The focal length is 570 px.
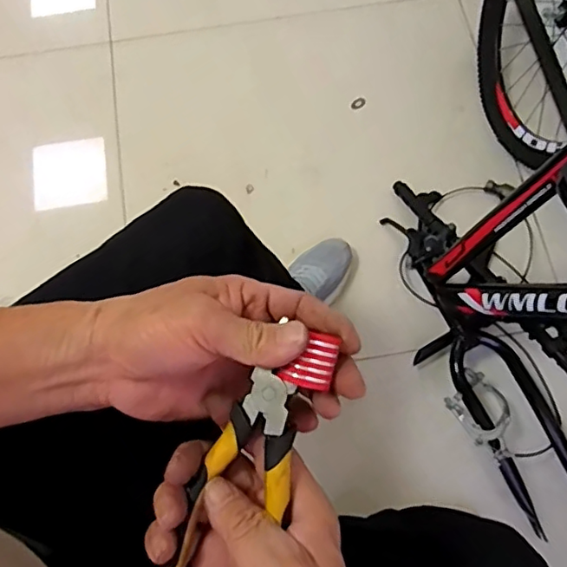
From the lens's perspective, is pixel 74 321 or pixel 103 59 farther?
pixel 103 59

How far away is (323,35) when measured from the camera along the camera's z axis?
1207 mm

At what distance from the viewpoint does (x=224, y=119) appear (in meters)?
1.18

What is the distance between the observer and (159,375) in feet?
1.02

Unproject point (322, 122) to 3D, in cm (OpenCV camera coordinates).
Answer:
(8.2, -33.4, 116.6)

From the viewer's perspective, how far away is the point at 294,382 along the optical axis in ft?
1.04

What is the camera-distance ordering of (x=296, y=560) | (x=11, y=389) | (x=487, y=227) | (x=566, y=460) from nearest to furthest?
(x=296, y=560) → (x=11, y=389) → (x=487, y=227) → (x=566, y=460)

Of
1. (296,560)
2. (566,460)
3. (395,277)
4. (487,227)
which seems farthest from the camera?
(395,277)

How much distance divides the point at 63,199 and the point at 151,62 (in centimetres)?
35.5

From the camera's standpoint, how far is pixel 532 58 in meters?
1.07

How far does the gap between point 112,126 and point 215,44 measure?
284 mm

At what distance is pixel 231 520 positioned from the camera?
0.978ft

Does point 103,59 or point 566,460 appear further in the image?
point 103,59

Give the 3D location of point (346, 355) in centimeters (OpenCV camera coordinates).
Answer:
(3.6, 4.1, 32.8)

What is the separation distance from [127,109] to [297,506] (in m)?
1.09

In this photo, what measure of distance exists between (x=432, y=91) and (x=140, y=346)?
1.08 metres

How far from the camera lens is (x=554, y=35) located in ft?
3.15

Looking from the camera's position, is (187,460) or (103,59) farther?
(103,59)

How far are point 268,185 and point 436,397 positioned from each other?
519 mm

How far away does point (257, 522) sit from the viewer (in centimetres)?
29.5

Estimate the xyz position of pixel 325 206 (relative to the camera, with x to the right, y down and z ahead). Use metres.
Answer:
(0.085, -0.154, 1.131)

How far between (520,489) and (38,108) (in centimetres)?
119.5

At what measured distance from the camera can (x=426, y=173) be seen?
1139mm
